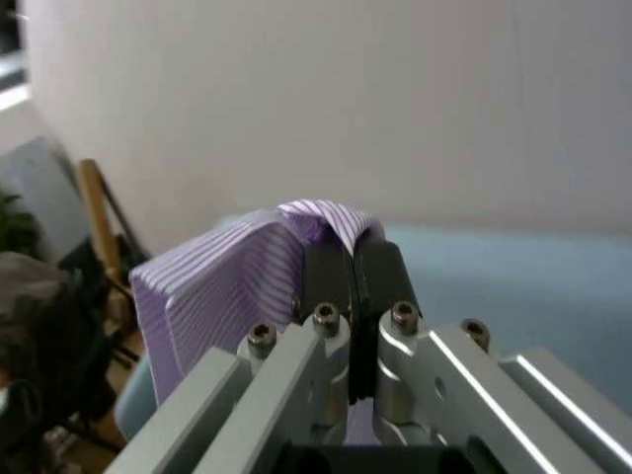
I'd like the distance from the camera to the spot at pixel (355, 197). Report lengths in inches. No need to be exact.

37

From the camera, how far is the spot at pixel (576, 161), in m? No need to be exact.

0.52

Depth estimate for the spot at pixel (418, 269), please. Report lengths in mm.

715

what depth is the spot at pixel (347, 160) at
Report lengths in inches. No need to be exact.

35

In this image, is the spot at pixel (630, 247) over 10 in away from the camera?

Yes.

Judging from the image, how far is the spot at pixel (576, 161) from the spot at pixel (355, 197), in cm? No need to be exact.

51

